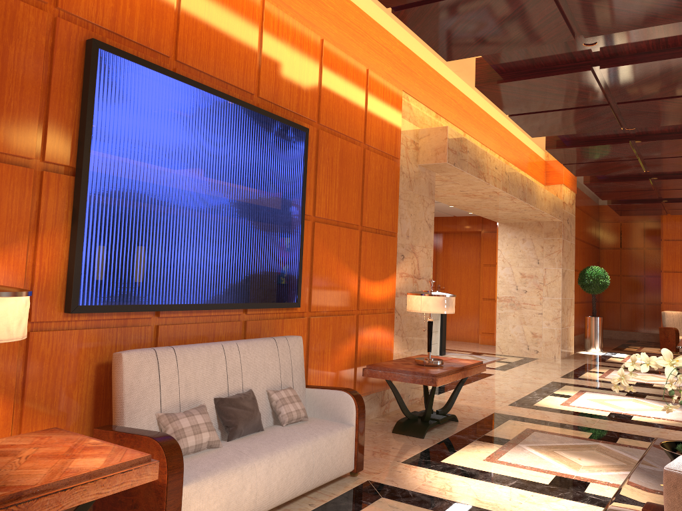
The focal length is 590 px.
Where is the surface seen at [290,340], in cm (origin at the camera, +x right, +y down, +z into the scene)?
(-37, 78, 425)

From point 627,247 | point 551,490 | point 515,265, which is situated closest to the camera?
point 551,490

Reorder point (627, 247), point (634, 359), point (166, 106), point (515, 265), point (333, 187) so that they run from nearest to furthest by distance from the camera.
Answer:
point (634, 359), point (166, 106), point (333, 187), point (515, 265), point (627, 247)

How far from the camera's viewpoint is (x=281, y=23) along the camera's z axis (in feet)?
15.1

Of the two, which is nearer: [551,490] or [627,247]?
[551,490]

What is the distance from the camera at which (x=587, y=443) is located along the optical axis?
5282mm

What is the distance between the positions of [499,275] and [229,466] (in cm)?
1015

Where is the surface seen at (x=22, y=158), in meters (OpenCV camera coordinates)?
(-1.56, -0.36, 2.88)

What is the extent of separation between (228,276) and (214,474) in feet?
4.58

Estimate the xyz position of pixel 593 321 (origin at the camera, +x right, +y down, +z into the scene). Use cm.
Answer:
(571, 202, 1337)

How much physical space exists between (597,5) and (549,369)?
7.45m

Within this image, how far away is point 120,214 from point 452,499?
268cm

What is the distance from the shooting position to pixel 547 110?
20.8ft

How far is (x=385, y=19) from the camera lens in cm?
620

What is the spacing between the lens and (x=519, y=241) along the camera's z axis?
1226cm

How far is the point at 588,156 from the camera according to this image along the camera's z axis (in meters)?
8.41

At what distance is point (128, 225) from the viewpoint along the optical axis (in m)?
3.32

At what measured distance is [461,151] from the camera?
7.04 m

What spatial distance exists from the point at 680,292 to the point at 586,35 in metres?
12.6

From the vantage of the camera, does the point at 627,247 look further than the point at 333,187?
Yes

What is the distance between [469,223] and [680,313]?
555 cm

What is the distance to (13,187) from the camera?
111 inches
